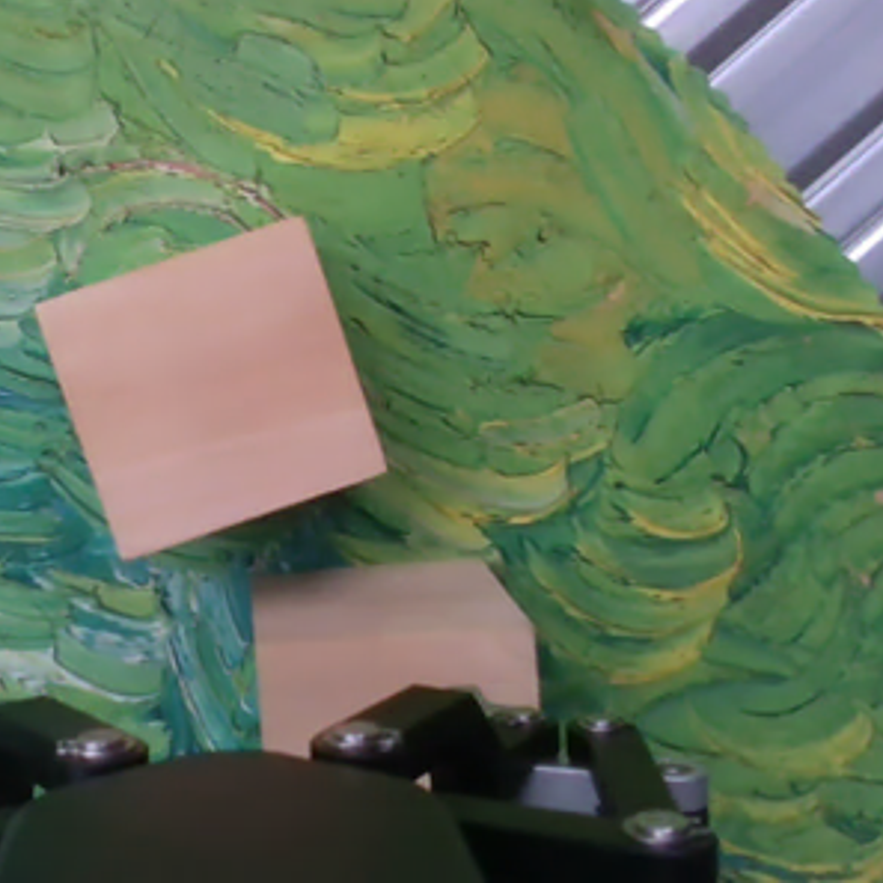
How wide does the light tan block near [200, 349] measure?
6 cm
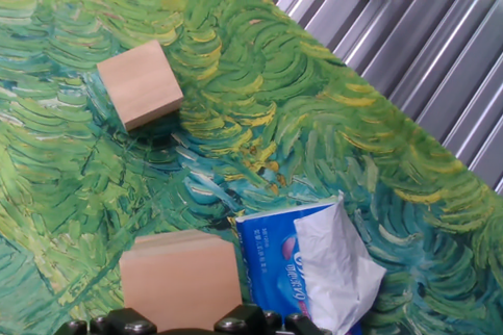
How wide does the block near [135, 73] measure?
6 cm
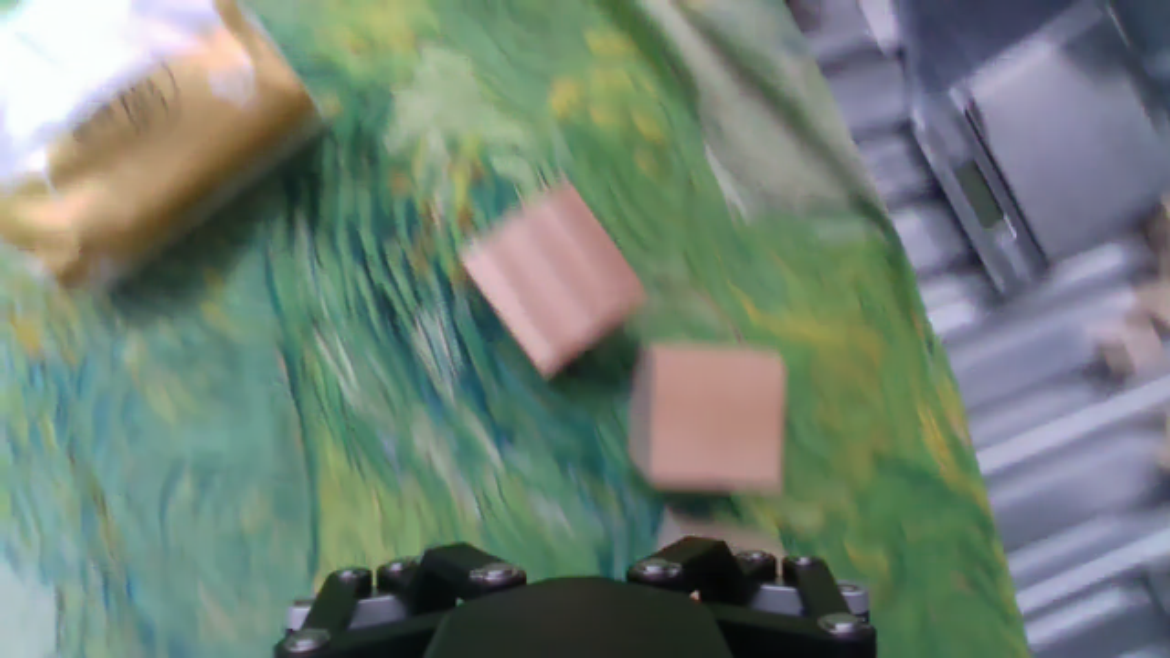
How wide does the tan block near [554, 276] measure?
6 cm
